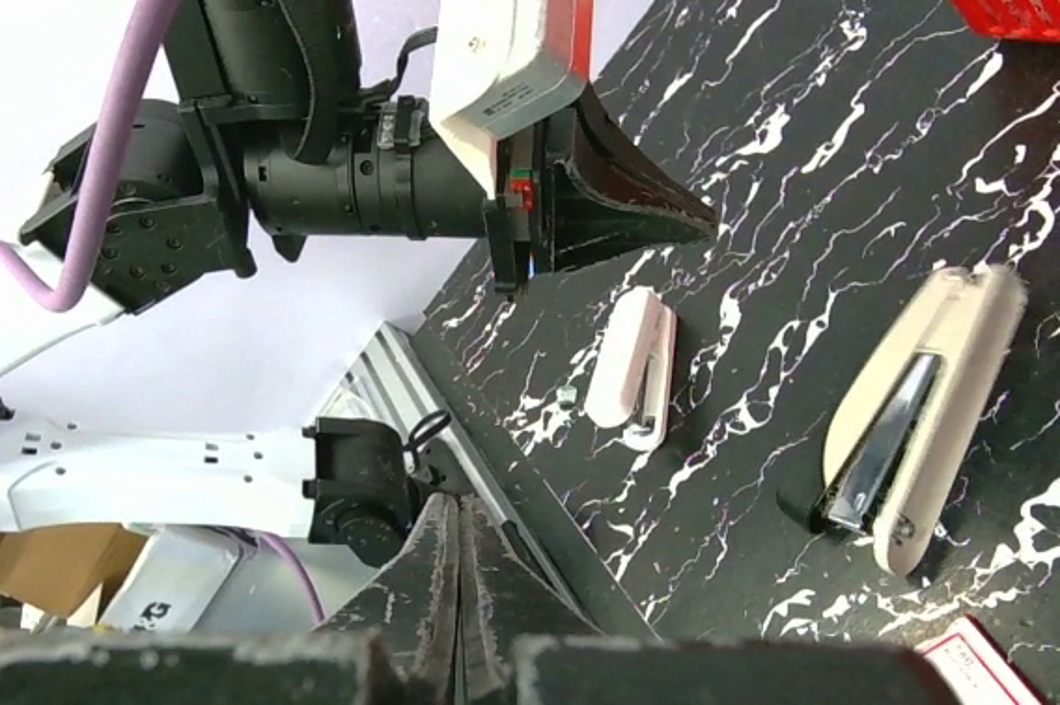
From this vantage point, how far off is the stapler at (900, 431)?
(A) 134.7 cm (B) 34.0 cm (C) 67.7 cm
B
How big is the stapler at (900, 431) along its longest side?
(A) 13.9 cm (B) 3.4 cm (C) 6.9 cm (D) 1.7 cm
A
